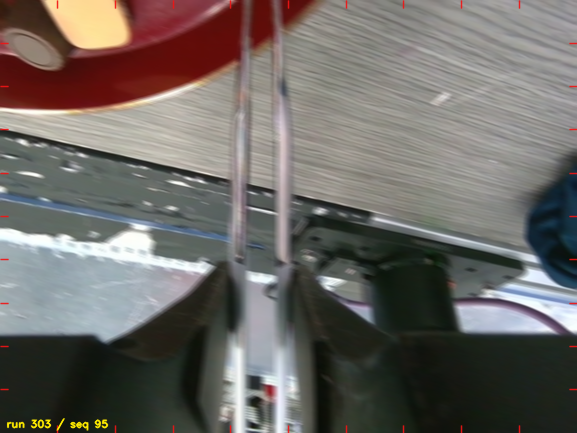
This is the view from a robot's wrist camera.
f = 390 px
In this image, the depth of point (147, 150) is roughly 0.22 m.
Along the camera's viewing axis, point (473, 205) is 0.27 m out.
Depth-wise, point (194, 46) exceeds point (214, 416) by 0.06 m.
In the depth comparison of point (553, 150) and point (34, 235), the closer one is point (553, 150).
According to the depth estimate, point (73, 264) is 0.33 m from the camera.
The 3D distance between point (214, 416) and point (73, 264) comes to 0.29 m.
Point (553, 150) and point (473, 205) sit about 0.06 m from each other.
